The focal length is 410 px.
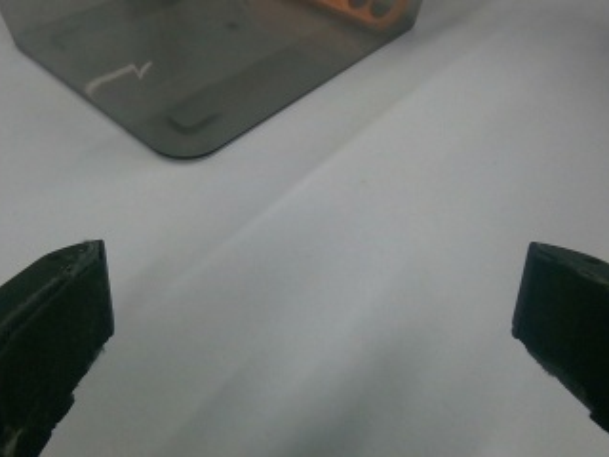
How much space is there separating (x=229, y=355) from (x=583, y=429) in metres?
0.12

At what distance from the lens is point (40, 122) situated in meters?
0.20

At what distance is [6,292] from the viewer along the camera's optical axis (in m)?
0.06

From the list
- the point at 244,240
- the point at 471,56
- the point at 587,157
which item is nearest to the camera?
the point at 244,240

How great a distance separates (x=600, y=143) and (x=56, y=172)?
0.28m

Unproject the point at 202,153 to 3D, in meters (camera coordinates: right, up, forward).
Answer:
(-0.049, 0.036, 0.195)

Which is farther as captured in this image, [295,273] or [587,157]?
[587,157]

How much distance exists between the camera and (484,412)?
0.14 m

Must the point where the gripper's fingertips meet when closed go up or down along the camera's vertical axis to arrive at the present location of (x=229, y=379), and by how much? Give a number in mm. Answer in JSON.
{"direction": "down", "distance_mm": 43}

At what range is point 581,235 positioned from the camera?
19.4cm

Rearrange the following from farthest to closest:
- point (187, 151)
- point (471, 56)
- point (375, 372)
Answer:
1. point (471, 56)
2. point (187, 151)
3. point (375, 372)

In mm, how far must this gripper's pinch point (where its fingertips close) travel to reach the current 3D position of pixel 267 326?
47

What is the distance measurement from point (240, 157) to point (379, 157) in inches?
2.73

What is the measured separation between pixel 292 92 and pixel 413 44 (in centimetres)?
10.6

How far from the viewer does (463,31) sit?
0.998ft

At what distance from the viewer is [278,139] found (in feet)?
0.69

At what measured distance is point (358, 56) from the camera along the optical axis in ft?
0.86

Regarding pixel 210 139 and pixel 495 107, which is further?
pixel 495 107

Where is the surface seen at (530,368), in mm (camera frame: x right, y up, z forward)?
(80, -50, 152)

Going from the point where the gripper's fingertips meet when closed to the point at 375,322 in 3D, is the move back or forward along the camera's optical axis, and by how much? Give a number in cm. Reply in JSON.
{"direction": "forward", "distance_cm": 4.1}

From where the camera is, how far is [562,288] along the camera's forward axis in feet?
0.25

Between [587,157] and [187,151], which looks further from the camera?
[587,157]

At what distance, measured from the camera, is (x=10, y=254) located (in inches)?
5.98

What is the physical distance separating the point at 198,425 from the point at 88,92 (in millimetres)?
181

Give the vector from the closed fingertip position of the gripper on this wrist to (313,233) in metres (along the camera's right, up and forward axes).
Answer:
(0.002, 0.006, 0.062)

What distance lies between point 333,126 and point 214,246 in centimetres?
9.7

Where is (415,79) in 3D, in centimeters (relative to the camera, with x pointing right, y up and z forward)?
(6.8, 9.1, 25.8)
